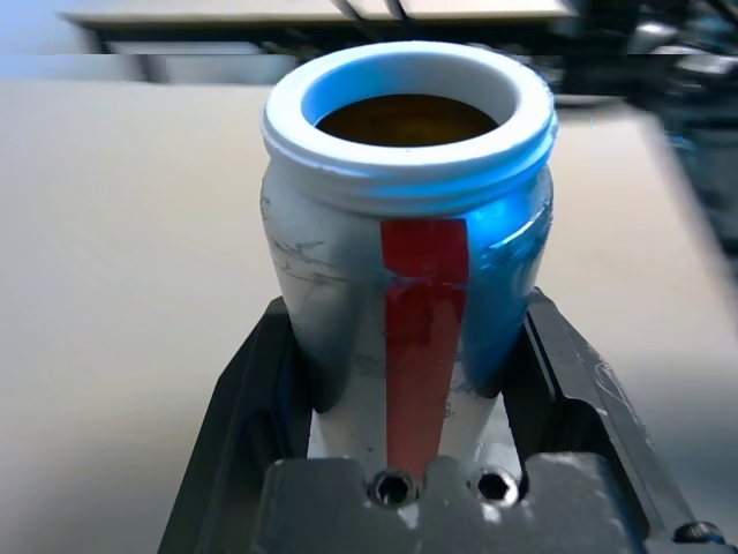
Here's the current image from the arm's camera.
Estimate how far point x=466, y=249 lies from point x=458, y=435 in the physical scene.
Around 60 millimetres.
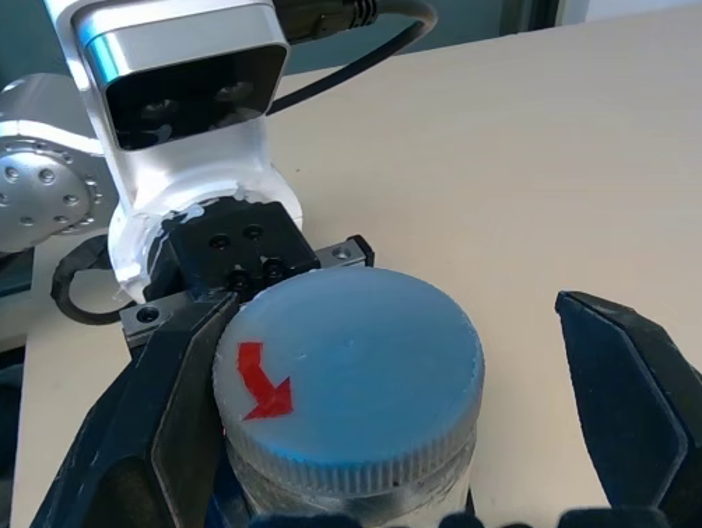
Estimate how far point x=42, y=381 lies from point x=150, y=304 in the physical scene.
Around 216 millimetres.
